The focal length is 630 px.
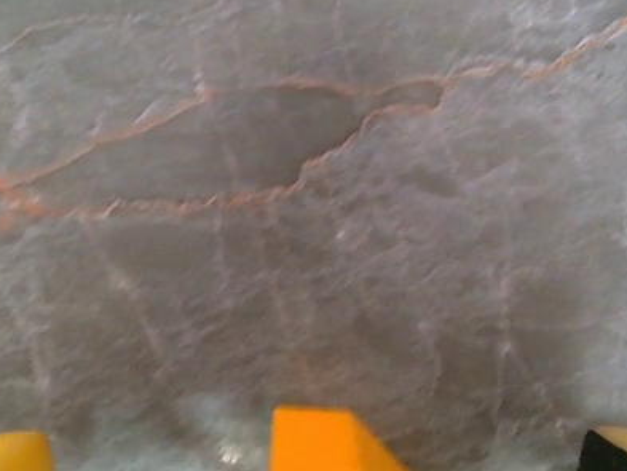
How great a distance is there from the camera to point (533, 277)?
104 mm

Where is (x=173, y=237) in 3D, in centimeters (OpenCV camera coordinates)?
(-2.3, 0.0, 10.1)

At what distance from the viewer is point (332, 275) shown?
0.337 ft

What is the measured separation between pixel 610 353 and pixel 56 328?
9.3cm

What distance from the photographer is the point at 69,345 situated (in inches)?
4.09

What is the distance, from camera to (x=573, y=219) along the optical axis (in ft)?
0.34

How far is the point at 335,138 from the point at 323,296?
0.03 meters

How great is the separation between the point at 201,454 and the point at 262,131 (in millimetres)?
56

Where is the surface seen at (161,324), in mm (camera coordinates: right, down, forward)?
(-25, 15, 103)

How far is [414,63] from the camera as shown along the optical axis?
9.7 centimetres

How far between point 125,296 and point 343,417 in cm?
4.0

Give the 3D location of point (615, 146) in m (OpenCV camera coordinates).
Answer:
(0.048, -0.014, 0.100)

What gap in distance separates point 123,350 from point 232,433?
2.3cm

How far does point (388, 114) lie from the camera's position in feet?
0.32

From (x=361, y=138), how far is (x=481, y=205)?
2.2 centimetres

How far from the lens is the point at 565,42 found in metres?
0.10

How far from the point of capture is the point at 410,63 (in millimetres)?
97

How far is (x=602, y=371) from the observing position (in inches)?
4.22
